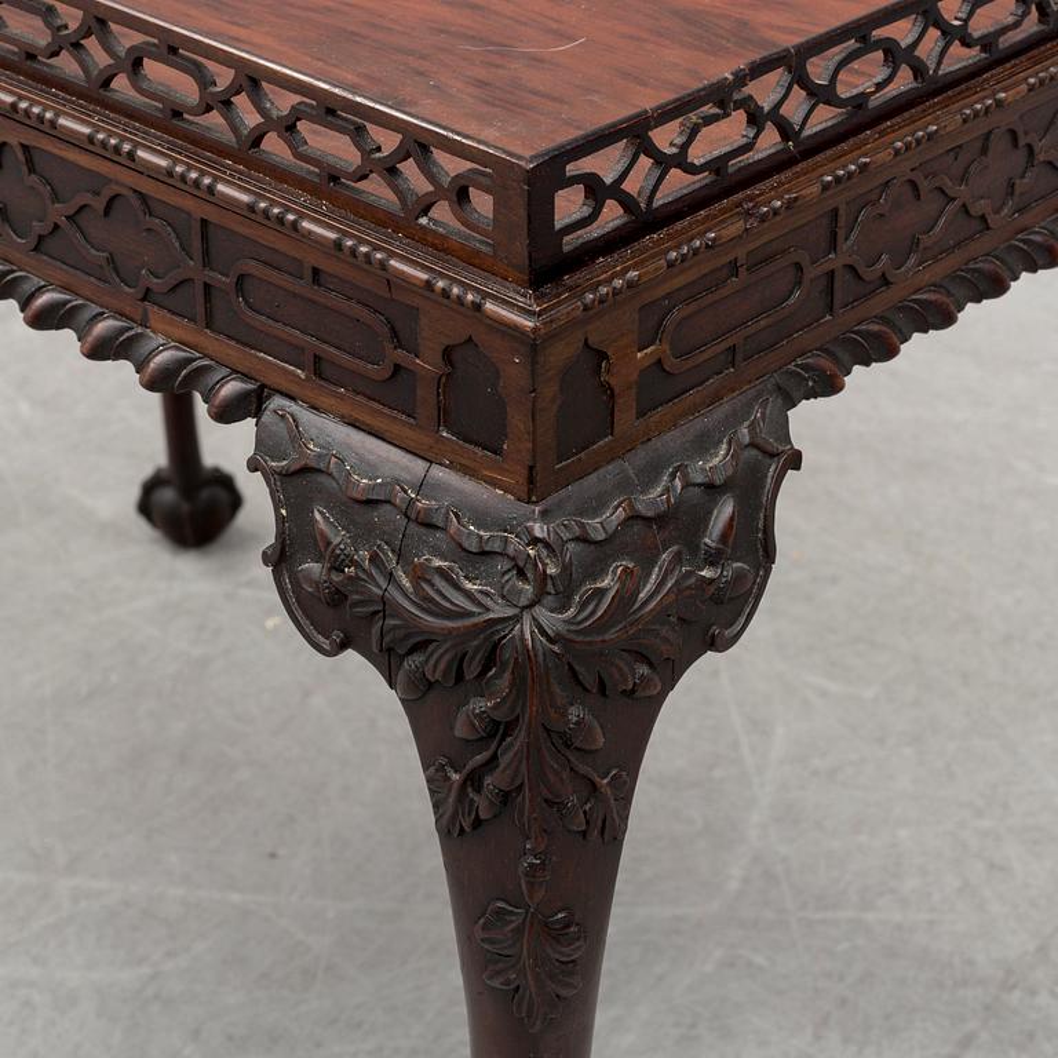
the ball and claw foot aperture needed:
0.09 metres.
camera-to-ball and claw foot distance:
2.76 metres.
